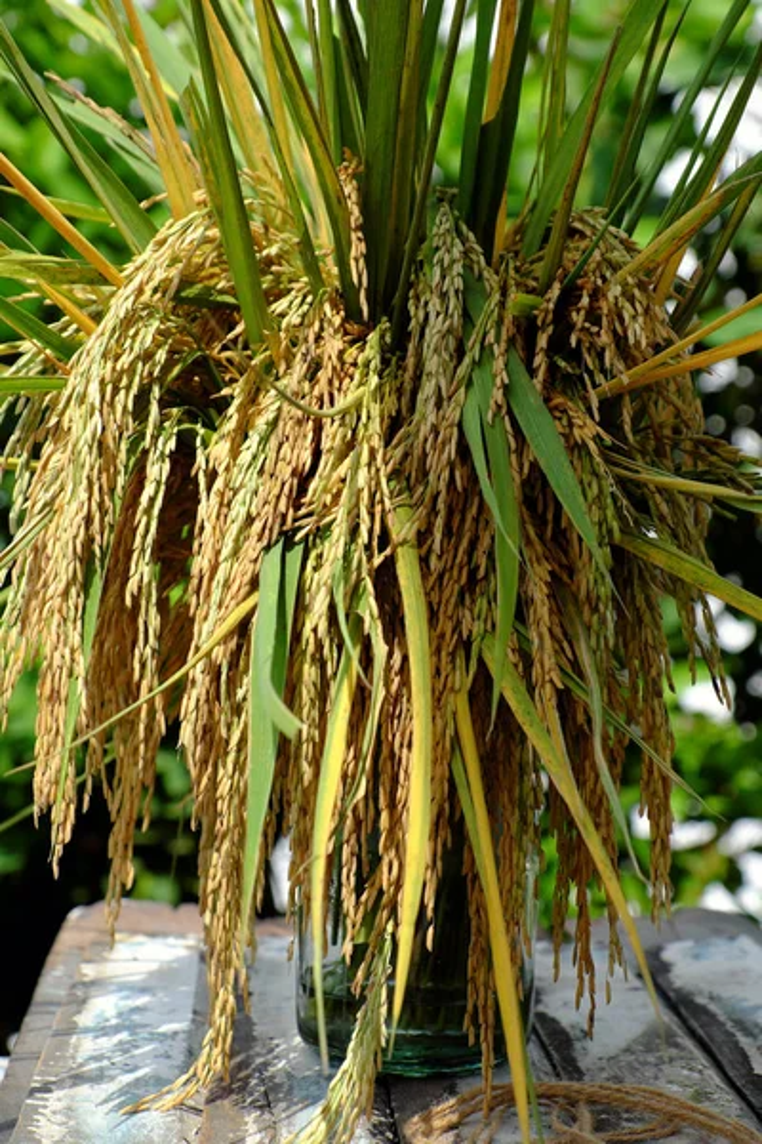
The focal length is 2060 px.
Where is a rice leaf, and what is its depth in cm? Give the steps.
Pixel: (418, 754)
Edges: (391, 1040), (410, 510)
Span in pixels = √((410 − 391)² + (1040 − 510)²) = 530 px
Actual span ≈ 20.1 cm
Depth = focal length × actual span / span in pixels = 2060 × 20.1 / 530 = 78.1 cm
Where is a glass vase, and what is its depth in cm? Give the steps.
Pixel: (425, 984)
Edges: (300, 1030), (532, 935)
Span in pixels = √((532 − 300)² + (1030 − 935)²) = 251 px
Actual span ≈ 11.5 cm
Depth = focal length × actual span / span in pixels = 2060 × 11.5 / 251 = 94.4 cm
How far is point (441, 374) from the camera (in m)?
0.831
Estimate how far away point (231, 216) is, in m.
0.857
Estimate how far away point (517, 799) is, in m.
0.866
